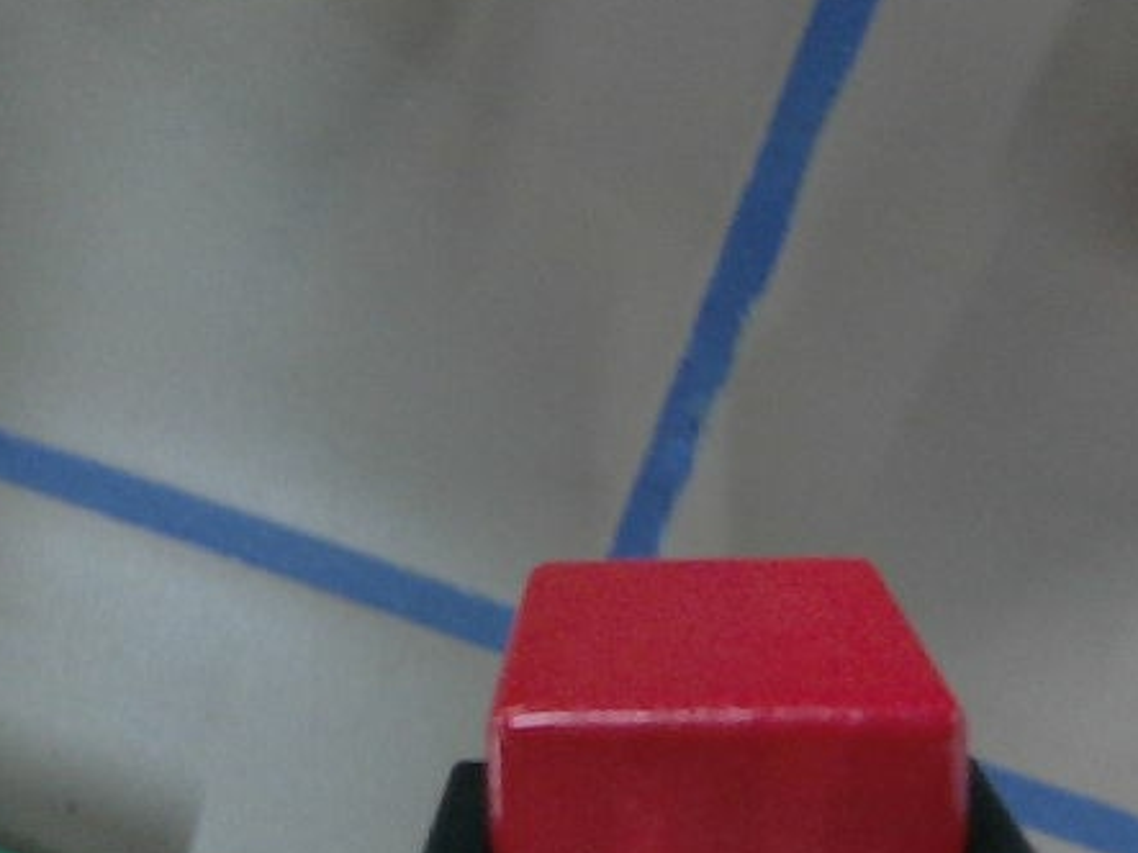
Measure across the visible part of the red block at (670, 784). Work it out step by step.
Real span ≈ 5.1 cm
Endpoints: (489, 784), (967, 784)
Apparent span = 967 - 489 = 478 px
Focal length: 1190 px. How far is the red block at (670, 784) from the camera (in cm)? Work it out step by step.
Distance from the camera = focal length * real span / apparent span = 1190 * 5.1 / 478 = 12.7 cm
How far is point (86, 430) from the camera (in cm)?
24.2
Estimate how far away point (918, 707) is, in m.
0.13
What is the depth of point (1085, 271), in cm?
22.3
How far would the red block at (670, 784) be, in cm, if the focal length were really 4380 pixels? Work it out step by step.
Distance from the camera = focal length * real span / apparent span = 4380 * 5.1 / 478 = 46.7 cm
